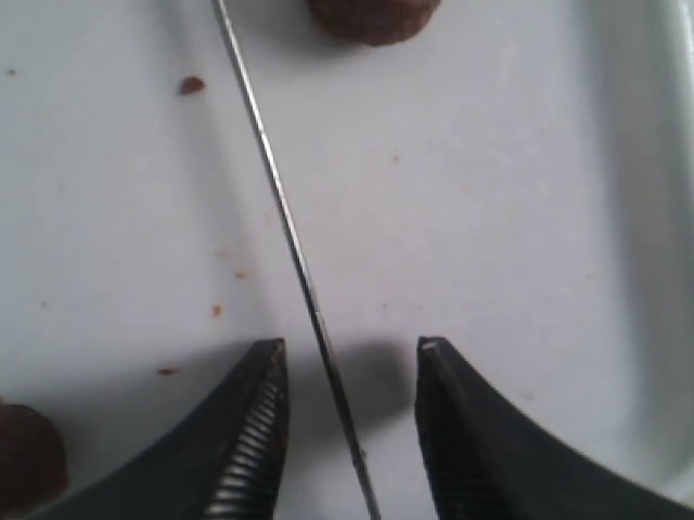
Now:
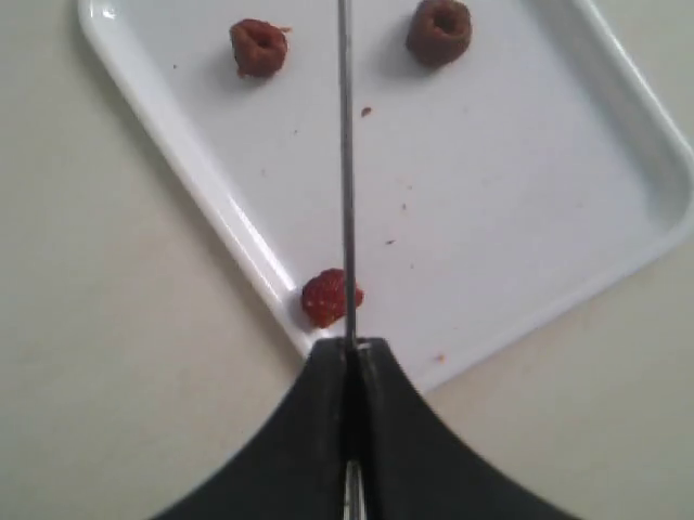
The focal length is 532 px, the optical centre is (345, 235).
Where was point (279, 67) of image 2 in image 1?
out of view
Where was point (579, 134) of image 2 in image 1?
[575, 276]
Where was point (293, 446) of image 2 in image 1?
on the gripper
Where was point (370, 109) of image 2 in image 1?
[201, 85]
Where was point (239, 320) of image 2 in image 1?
out of view
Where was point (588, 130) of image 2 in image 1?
[592, 273]
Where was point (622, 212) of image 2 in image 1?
[591, 427]
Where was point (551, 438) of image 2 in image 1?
out of view
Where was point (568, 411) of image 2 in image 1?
out of view
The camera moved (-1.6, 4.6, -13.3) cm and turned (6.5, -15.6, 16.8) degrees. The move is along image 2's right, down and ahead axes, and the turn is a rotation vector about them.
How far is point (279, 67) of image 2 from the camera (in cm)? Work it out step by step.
In image 1: out of view, so can't triangulate
Depth by eye ≈ 24.3 cm
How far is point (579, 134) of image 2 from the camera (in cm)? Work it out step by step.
In image 1: (575, 276)
Lens distortion: small
With the camera's turn undone = (575, 276) rotated by (-6.5, 15.6, -16.8) degrees = (789, 244)
Parallax in x = 789 - 579 = 210 px
Pixels from centre = 789 - 345 = 444 px
Depth = (focal length · move right - pixels from centre · move ahead) / parallax = (532 · (-1.6) - 444 · (-13.3)) / 210 = (-851.2 - (-5905.2)) / 210 = 5054 / 210 = 24.1 cm
